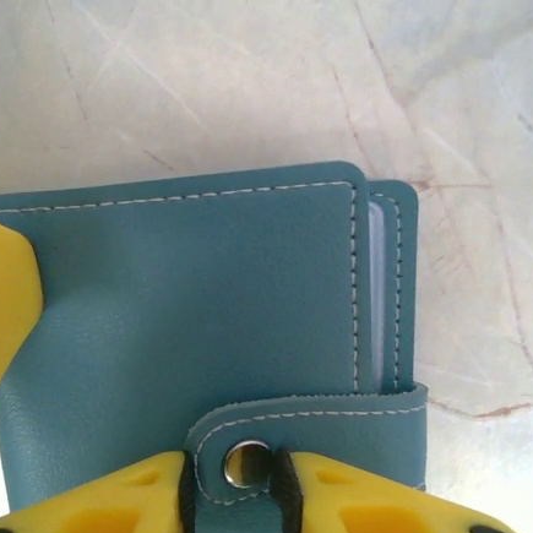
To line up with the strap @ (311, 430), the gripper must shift right.
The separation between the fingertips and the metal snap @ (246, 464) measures 0.2in.
